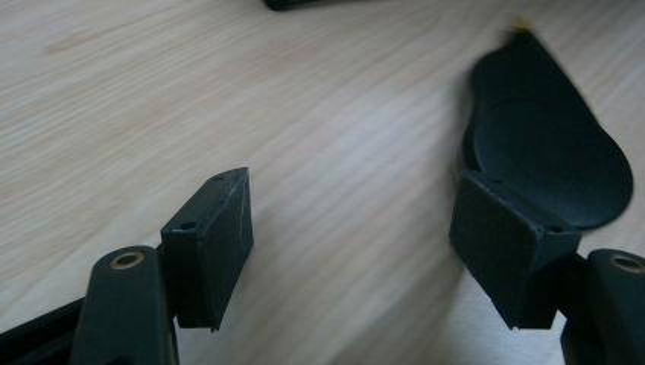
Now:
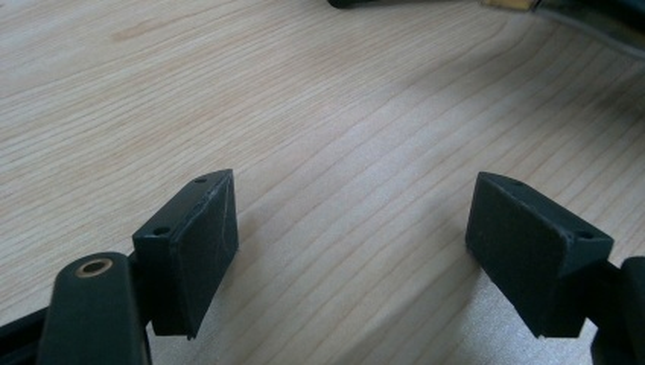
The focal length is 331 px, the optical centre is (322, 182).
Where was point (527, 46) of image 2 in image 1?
[459, 40]
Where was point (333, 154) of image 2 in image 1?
[264, 157]
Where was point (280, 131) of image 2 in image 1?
[212, 137]
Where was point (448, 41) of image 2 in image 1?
[382, 39]
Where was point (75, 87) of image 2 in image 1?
[4, 103]
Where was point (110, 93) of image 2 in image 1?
[41, 107]
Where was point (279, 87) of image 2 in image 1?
[212, 93]
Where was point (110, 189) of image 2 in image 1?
[38, 205]
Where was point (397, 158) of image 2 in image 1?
[327, 158]
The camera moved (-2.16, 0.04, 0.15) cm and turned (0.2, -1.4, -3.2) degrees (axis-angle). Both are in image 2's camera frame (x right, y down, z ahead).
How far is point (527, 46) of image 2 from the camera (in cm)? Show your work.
In image 1: (459, 40)
Lens distortion: small
Without the rotation = (459, 40) rotated by (-0.2, 1.4, 3.2) degrees = (476, 48)
Parallax in x = 476 - 527 = -51 px
Pixels from centre = 476 - 322 = 154 px
Depth = (focal length × move right - pixels from centre × move ahead) / parallax = (331 × (-2.16) - 154 × 0.15) / (-51) = (-714.96 - 23.1) / (-51) = -738.06 / (-51) = 14.5 cm
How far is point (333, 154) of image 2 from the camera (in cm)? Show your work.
In image 1: (264, 157)
Lens distortion: small
Without the rotation = (264, 157) rotated by (-0.2, 1.4, 3.2) degrees = (274, 155)
Parallax in x = 274 - 333 = -59 px
Pixels from centre = 274 - 322 = -48 px
Depth = (focal length × move right - pixels from centre × move ahead) / parallax = (331 × (-2.16) - (-48) × 0.15) / (-59) = (-714.96 - (-7.2)) / (-59) = -707.76 / (-59) = 12.0 cm
